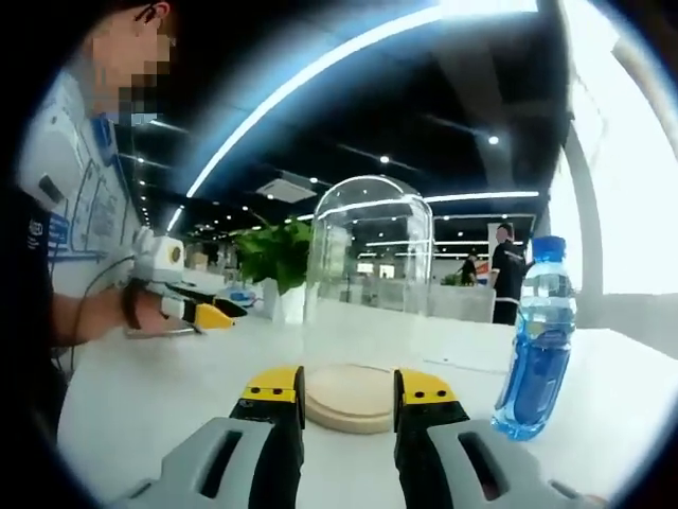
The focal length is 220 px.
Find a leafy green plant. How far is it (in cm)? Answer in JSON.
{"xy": [273, 251], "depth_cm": 57.1}
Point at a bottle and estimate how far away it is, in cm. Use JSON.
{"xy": [523, 381], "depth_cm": 13.5}
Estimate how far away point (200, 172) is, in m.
3.342
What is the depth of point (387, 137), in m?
2.653
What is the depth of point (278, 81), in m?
1.719
